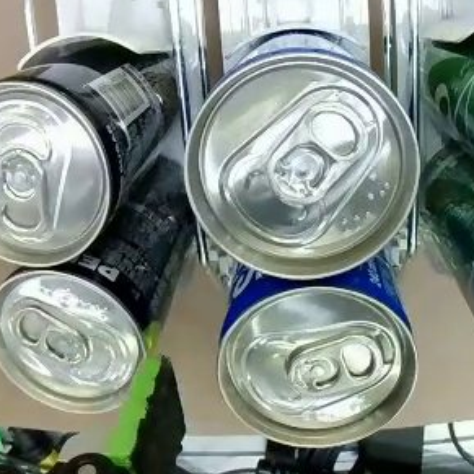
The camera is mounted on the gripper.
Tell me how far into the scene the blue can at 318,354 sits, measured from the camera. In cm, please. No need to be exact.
14 cm from the camera.

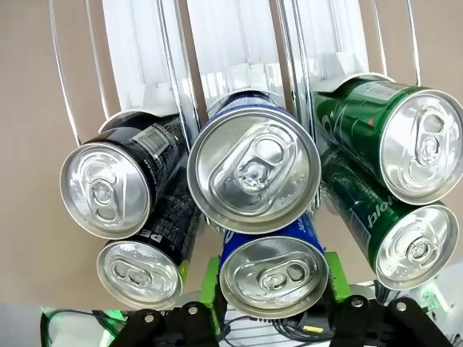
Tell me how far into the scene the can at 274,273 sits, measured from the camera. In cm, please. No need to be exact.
13 cm from the camera.

